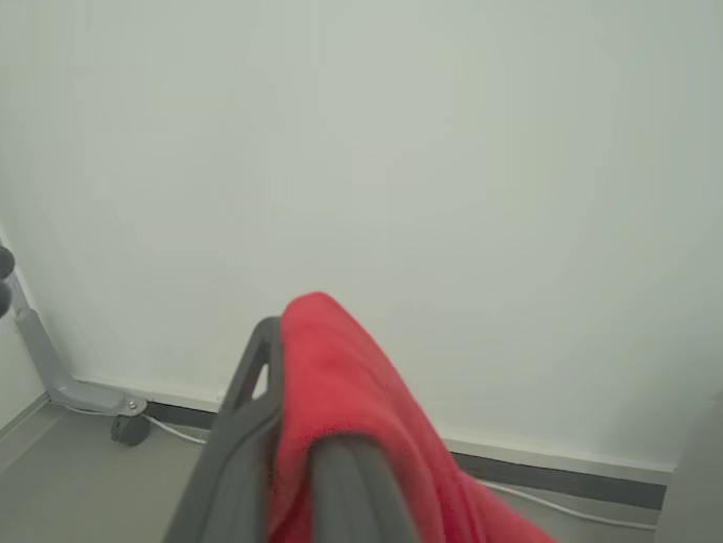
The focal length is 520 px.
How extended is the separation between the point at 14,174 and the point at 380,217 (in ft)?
1.851

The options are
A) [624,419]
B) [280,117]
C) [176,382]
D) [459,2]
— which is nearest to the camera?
[459,2]

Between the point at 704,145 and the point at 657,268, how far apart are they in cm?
12.6

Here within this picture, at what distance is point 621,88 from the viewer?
0.481m

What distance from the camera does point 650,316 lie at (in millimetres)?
583

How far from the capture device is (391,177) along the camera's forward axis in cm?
57.2

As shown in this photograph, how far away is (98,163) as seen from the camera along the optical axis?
2.164ft

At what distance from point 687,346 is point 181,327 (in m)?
0.642

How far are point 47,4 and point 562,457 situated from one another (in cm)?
85.5

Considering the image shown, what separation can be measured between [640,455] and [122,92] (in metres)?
0.772

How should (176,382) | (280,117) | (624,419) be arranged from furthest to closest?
(176,382) → (624,419) → (280,117)

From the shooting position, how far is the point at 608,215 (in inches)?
21.25

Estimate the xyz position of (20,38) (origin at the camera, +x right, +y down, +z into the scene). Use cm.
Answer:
(-44.2, -30.3, 58.9)

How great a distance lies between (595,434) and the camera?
0.678m

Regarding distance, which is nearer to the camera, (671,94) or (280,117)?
(671,94)

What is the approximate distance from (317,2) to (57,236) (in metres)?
0.544

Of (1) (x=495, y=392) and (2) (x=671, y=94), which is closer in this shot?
(2) (x=671, y=94)

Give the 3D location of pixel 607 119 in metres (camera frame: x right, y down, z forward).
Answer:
(0.221, -0.139, 0.496)

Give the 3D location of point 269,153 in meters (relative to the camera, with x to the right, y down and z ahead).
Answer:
(-0.110, -0.139, 0.593)

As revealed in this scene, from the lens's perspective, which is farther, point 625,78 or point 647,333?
point 647,333

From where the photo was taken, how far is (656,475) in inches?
26.53

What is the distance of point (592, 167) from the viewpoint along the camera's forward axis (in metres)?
0.520

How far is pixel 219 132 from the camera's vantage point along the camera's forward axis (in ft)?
1.949
